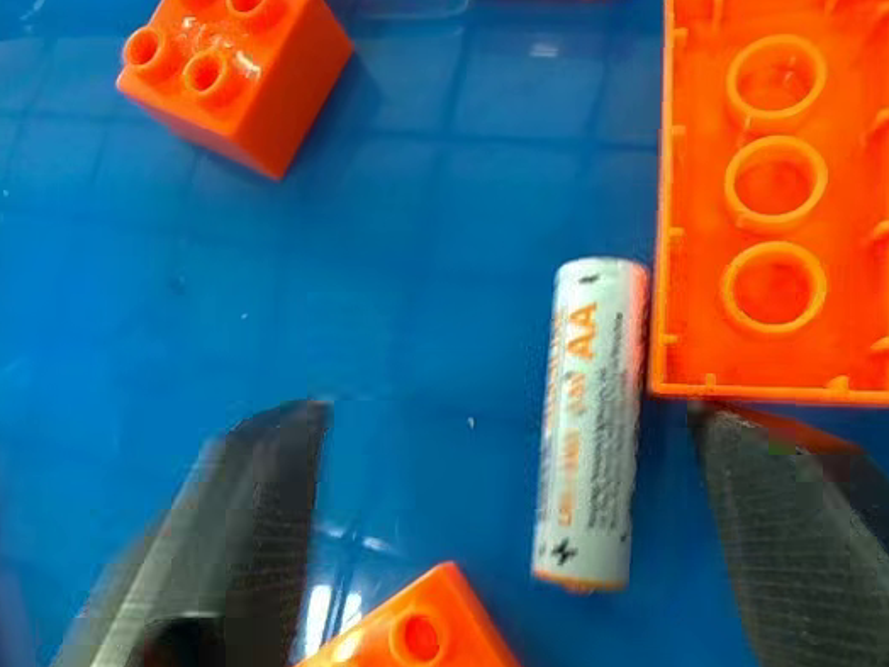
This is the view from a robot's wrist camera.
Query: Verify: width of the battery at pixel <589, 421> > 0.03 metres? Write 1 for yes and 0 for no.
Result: 0
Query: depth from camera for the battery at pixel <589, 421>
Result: Approximately 10 centimetres.
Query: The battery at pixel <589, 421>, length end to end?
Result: Looks like 5 centimetres.
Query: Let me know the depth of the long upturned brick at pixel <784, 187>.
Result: 9 centimetres or so.
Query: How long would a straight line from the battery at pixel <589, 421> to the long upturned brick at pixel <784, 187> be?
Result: Approximately 4 centimetres.
